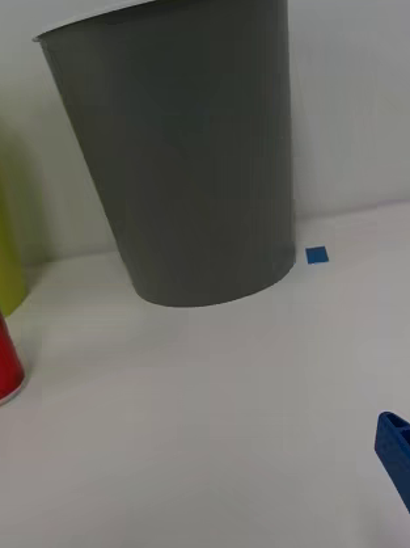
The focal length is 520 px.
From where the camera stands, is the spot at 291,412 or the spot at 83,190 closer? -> the spot at 291,412
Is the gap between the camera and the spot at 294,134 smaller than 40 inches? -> yes
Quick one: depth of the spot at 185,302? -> 17.0 inches
